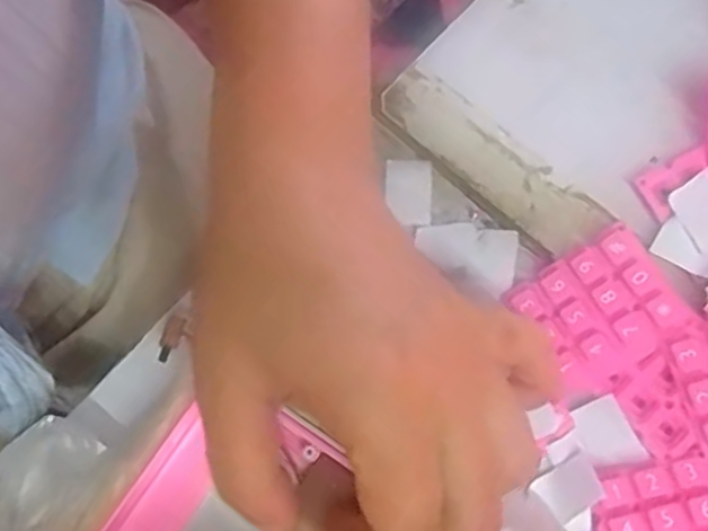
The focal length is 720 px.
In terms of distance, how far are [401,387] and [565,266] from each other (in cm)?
13.4

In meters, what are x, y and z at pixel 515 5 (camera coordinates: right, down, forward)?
(0.075, -0.120, 0.332)

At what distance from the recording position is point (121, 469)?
26.2 centimetres

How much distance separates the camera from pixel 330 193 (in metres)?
0.214

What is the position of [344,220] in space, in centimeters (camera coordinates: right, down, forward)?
(-0.3, -1.3, 21.2)

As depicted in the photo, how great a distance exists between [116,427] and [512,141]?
208 mm

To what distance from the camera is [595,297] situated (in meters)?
0.285

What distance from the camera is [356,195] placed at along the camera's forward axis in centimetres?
21.9

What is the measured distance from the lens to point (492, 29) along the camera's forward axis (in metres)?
0.329

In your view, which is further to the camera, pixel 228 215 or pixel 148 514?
pixel 148 514

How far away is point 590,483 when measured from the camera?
27.7 centimetres

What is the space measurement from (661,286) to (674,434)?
5.8 cm

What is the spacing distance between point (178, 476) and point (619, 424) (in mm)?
172

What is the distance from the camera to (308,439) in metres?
0.257

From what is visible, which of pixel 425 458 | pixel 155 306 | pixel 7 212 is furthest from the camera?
pixel 155 306

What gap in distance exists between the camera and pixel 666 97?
1.051 feet

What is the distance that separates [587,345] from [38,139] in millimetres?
217

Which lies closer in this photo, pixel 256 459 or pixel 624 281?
pixel 256 459

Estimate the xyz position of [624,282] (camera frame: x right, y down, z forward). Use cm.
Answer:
(10.7, 0.7, 28.2)

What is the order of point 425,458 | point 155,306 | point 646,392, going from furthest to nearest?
1. point 155,306
2. point 646,392
3. point 425,458

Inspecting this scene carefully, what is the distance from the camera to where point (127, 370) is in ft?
1.021

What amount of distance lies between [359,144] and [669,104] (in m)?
0.169

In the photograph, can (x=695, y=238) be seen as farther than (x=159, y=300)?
No
